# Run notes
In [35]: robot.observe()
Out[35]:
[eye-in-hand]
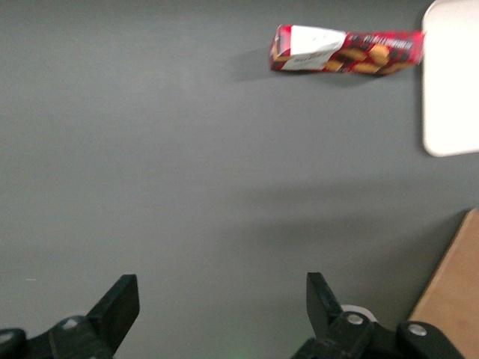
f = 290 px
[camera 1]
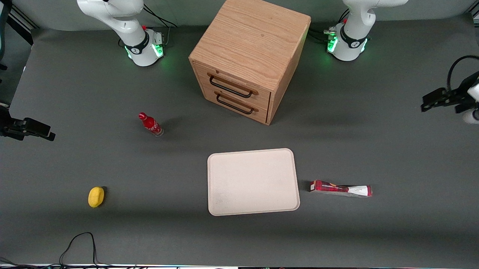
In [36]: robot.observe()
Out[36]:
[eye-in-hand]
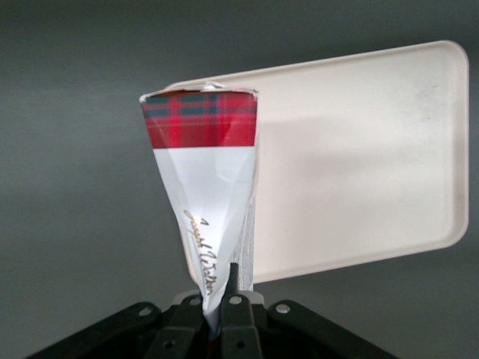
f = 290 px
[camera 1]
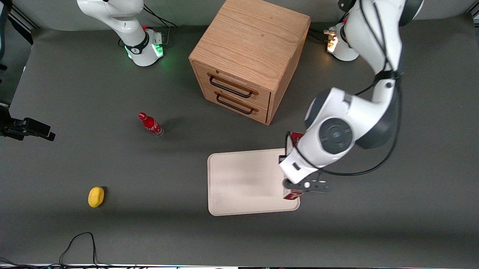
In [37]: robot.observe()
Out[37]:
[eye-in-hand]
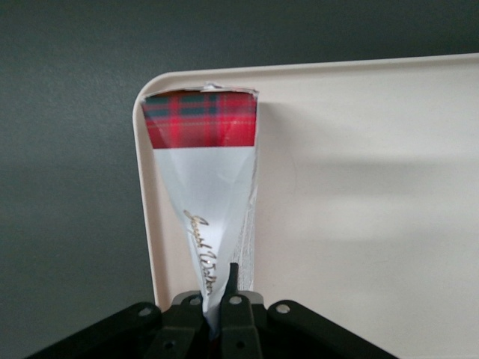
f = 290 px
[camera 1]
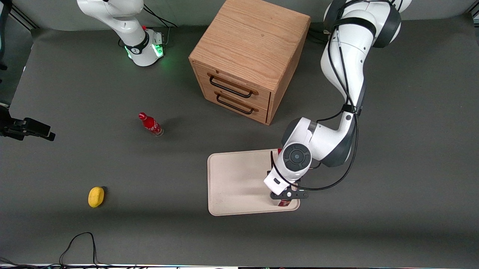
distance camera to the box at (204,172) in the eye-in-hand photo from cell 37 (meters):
0.117
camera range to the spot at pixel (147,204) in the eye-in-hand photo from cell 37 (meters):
0.234
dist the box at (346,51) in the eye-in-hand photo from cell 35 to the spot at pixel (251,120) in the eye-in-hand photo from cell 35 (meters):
0.190
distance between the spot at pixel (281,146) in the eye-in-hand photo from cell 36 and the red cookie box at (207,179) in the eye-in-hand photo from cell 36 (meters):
0.253
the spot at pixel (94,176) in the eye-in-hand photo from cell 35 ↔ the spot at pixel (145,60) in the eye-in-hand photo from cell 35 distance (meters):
0.236
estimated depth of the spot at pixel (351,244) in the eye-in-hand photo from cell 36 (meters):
0.392
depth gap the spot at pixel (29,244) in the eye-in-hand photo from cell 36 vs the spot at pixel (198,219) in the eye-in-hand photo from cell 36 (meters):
0.248
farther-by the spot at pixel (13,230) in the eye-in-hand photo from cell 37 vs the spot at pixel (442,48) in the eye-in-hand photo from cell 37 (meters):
0.035
